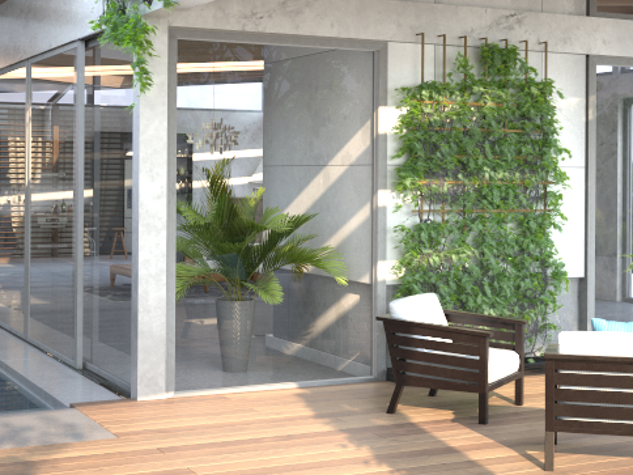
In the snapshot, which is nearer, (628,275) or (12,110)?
(628,275)

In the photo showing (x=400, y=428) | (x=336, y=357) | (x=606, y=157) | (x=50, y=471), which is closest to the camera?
(x=50, y=471)

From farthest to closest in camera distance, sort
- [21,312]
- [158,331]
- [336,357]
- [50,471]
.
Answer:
[21,312] > [336,357] > [158,331] > [50,471]

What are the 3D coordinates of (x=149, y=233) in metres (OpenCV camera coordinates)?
(-1.18, -0.03, 8.19)

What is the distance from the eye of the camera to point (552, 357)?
6.27m

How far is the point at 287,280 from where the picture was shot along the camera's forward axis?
876 cm

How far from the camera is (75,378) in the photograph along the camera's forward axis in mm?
9230

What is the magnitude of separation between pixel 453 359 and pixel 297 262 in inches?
65.7

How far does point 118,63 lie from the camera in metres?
8.85

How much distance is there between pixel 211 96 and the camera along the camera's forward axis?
331 inches

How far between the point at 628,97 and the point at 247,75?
364 centimetres

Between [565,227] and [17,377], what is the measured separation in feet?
15.6

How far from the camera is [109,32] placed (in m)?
7.84

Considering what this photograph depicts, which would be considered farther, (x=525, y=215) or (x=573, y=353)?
(x=525, y=215)

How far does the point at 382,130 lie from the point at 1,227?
16.6ft

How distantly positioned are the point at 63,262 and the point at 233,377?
2274 millimetres

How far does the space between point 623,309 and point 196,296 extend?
4.01m

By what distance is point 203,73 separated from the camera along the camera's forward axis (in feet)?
27.5

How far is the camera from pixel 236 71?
8486 millimetres

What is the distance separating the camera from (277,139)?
341 inches

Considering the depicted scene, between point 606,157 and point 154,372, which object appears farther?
point 606,157

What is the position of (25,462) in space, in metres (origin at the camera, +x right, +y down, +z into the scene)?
(-1.60, 1.24, 6.43)

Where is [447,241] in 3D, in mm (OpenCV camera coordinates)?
(1057, 29, 9379)
